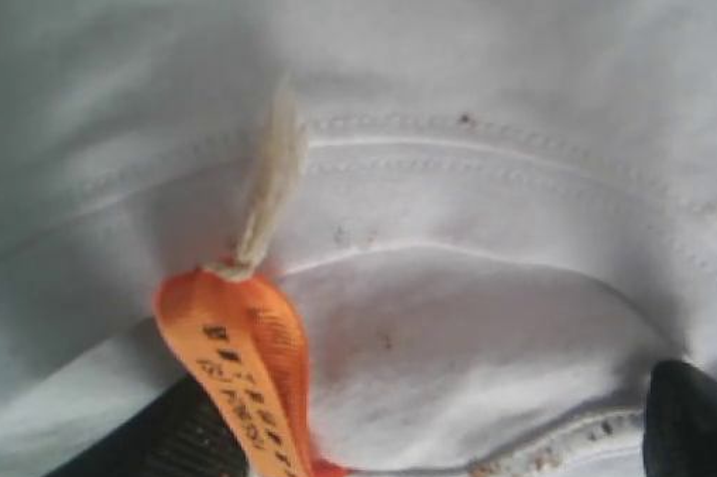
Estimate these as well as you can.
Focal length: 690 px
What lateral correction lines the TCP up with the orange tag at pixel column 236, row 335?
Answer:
It's 29 mm left.
